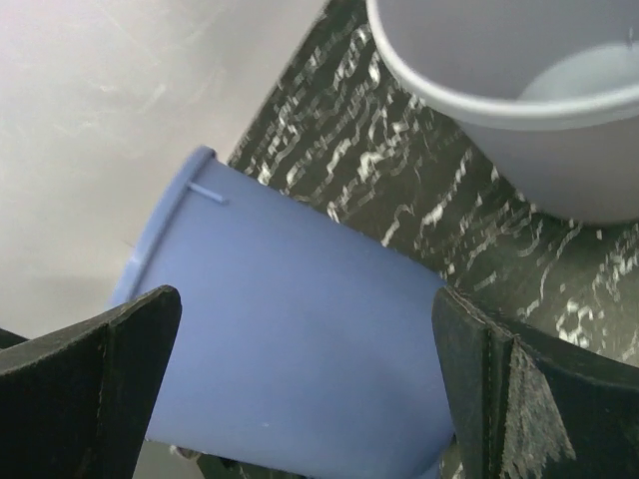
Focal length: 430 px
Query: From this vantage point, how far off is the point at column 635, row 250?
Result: About 38.6 centimeters from the camera.
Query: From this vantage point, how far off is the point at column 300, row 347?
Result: About 28.6 centimeters from the camera.
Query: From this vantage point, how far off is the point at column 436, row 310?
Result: About 14.3 centimeters from the camera.
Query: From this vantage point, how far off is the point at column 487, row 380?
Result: About 9.9 centimeters from the camera.
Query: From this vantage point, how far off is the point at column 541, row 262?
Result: About 43.0 centimeters from the camera.
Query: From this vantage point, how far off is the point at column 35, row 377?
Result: About 7.5 centimeters from the camera.
